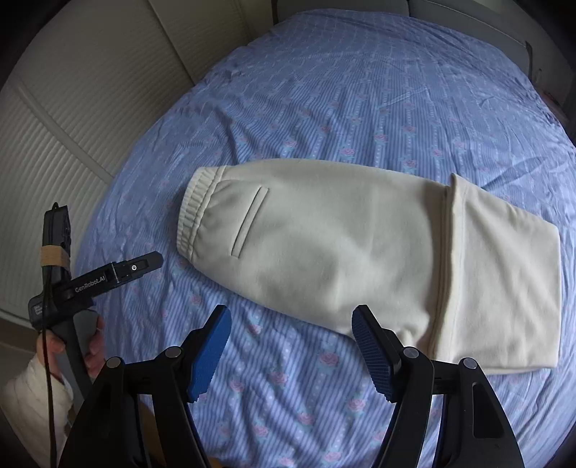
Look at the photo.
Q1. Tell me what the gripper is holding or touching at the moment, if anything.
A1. Nothing visible.

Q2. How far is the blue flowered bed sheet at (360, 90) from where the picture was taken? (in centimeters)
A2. 38.8

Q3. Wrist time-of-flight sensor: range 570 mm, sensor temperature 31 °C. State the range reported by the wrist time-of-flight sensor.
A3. The wrist time-of-flight sensor reports a range of 570 mm.

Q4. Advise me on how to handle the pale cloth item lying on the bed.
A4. Pinch it gently by an edge and lift or fold it slowly so that it doesn't bunch up or snag.

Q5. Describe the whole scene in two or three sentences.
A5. A pale grey-beige garment or cloth is laid out, partly folded, on a bed covered with a blue patterned sheet. Dark gripper fingers reach in from the bottom edge of the photo. On the left, a person's hand holds the handle of a black handheld device.

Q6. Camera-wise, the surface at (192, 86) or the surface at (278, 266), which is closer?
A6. surface at (278, 266)

